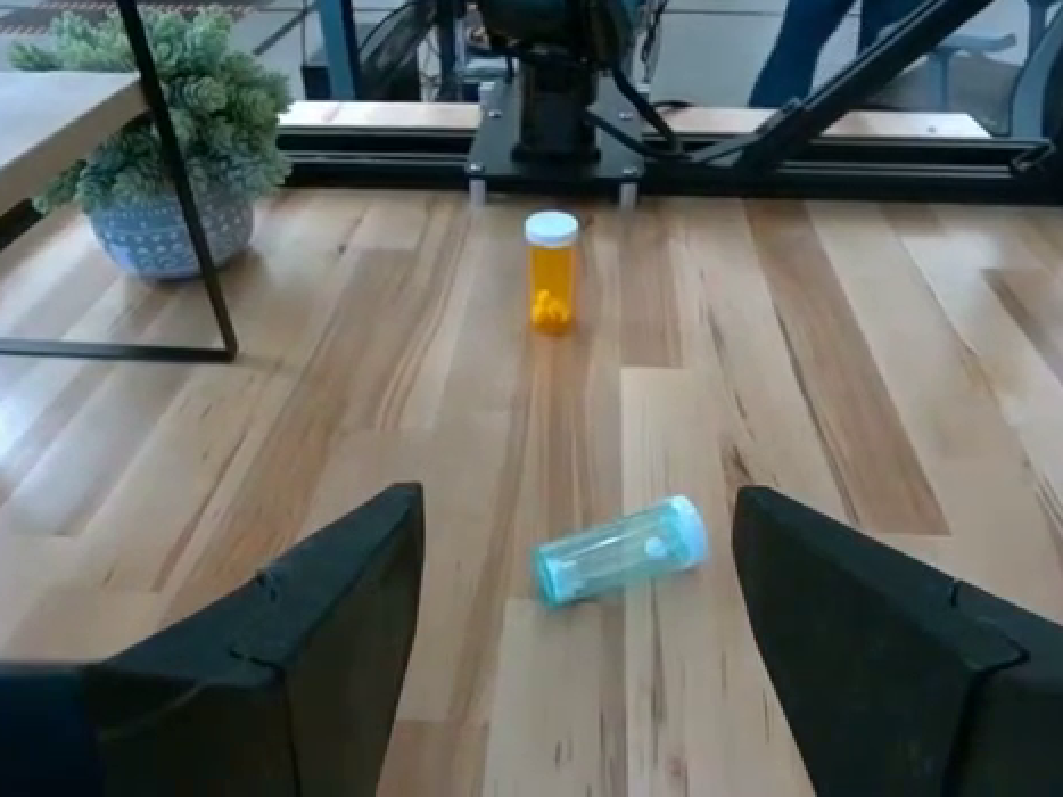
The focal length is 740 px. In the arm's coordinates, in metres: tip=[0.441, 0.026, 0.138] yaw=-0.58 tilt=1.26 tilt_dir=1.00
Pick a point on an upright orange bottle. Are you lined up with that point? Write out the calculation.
Upright orange bottle: at (551, 272)
Going straight down, the gripper lands: below the picture
Error right in the picture ~ -0.001 m
Error up in the picture ~ 0.270 m
Picture right, in the arm's axes = (cos(yaw), sin(yaw)) = (cos(-0.58), sin(-0.58)) = (0.836, -0.548)
Picture up, in the arm's axes = (-sin(yaw), cos(yaw)) = (0.548, 0.836)
Move = error right * picture right + error up * picture up = -0.001 * (0.836, -0.548) + 0.270 * (0.548, 0.836) = (0.147, 0.226) m
Target = tip + move = (0.441, 0.026) + (0.147, 0.226) = (0.588, 0.252) m
Distance to move = sqrt(0.147**2 + 0.226**2) = 0.270 m
Lined up (within 0.02 m)? 0.270 >= 0.02, so no
